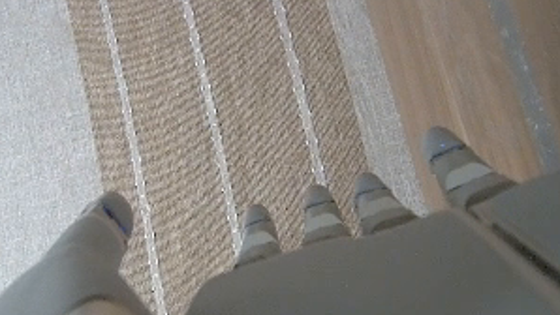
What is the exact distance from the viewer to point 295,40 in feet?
1.603

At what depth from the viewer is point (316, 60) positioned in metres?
0.489

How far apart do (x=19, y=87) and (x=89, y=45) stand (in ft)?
0.369

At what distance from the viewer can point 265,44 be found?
1.603ft

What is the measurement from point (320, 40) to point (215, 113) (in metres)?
0.142

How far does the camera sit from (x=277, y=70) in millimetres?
488

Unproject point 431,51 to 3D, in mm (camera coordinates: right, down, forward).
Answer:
(108, -74, 341)

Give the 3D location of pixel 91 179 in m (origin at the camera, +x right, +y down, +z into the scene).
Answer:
(-0.238, 0.025, 0.487)

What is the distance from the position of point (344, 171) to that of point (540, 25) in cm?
28.9

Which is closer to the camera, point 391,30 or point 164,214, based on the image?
point 391,30

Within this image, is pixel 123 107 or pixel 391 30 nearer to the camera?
pixel 391 30

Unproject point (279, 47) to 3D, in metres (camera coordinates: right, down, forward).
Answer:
(-0.005, -0.117, 0.489)

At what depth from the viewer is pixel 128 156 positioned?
1.598 feet

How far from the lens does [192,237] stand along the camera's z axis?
481mm

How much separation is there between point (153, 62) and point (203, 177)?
0.476 ft

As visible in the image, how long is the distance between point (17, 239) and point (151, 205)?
7.44 inches

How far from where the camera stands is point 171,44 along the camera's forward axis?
49.0 cm

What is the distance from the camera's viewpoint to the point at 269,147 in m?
0.485

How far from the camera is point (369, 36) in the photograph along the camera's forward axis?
0.489m

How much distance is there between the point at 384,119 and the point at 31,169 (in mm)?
436
